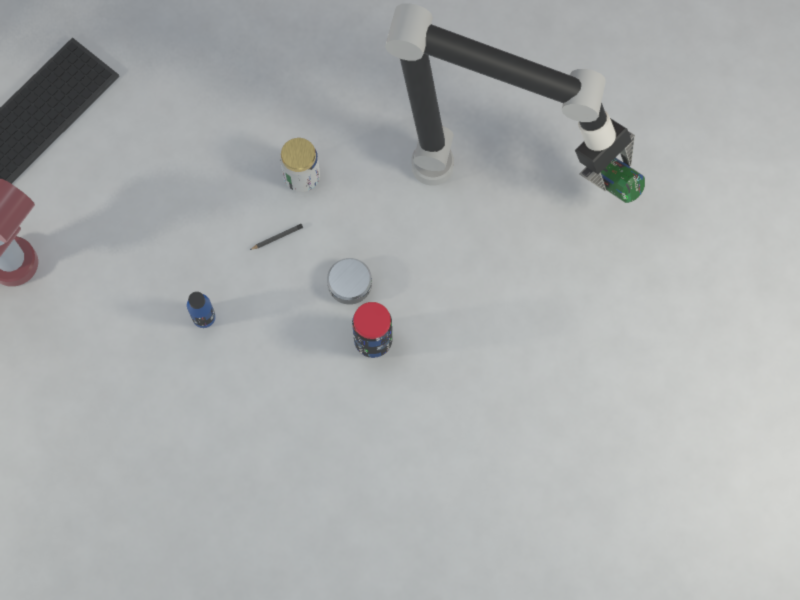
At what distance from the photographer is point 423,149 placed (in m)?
2.690

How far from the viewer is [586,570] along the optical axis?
255.8cm

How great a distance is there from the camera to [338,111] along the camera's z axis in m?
2.846

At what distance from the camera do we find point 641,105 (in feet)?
9.353

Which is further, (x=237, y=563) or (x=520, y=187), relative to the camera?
(x=520, y=187)

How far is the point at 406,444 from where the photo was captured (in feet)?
8.632

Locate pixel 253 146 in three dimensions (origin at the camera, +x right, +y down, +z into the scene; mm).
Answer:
(-290, -304, 2822)

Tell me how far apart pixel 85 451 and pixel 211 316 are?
0.339 meters

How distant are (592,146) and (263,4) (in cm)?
80.7

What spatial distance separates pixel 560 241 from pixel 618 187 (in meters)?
0.197

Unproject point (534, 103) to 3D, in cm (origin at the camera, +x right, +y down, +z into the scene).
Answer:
(27.0, -39.4, 285.2)

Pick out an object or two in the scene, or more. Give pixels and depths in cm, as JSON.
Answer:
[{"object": "jar", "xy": [372, 329], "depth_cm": 256.3}, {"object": "bottle", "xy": [200, 310], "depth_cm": 262.1}]

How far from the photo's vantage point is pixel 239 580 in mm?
2552

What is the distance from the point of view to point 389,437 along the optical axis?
8.646ft

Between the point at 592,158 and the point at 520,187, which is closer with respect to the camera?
the point at 592,158

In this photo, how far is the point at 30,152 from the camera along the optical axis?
280.2cm

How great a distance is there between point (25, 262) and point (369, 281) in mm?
656
